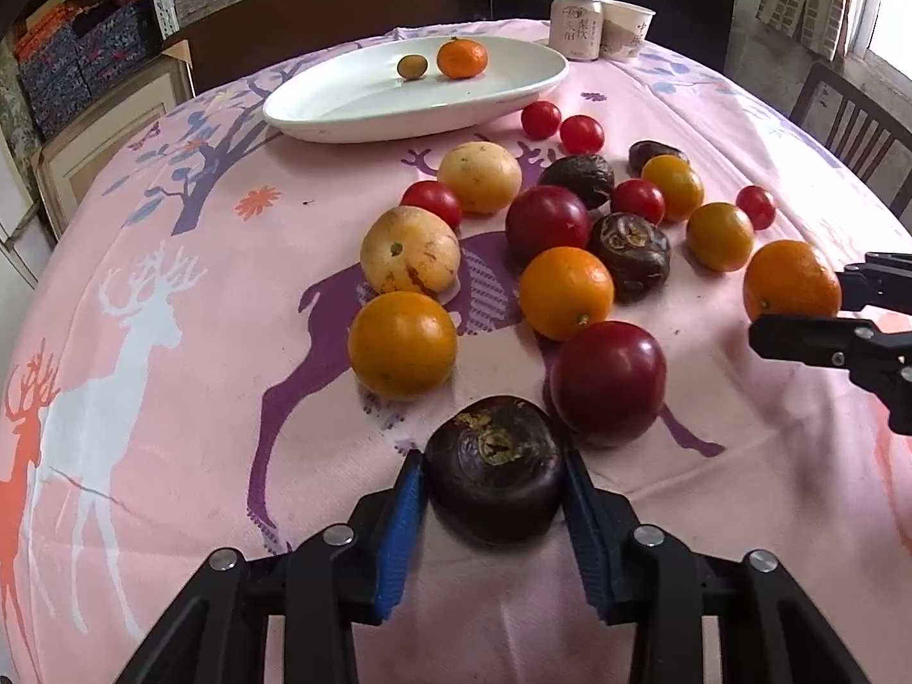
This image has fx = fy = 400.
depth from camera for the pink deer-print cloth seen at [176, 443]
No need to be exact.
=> Depth: 0.13 metres.
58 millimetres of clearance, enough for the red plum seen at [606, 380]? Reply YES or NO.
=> YES
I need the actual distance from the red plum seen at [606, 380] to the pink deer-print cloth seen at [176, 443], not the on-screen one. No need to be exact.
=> Around 0.17 metres, point to point.
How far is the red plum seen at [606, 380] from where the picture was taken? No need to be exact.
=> Looks like 0.11 metres.
